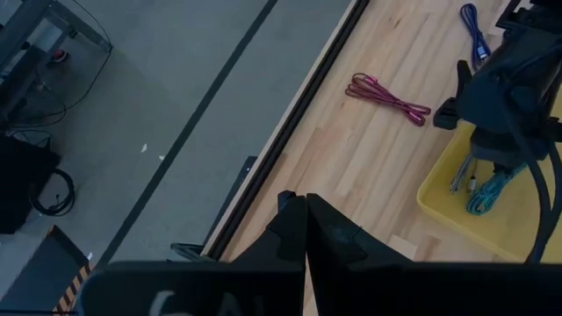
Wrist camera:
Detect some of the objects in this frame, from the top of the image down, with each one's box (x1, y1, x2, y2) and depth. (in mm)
- maroon cable: [345, 73, 431, 126], 569 mm
- yellow tray: [417, 122, 562, 262], 420 mm
- teal cable: [466, 163, 527, 216], 434 mm

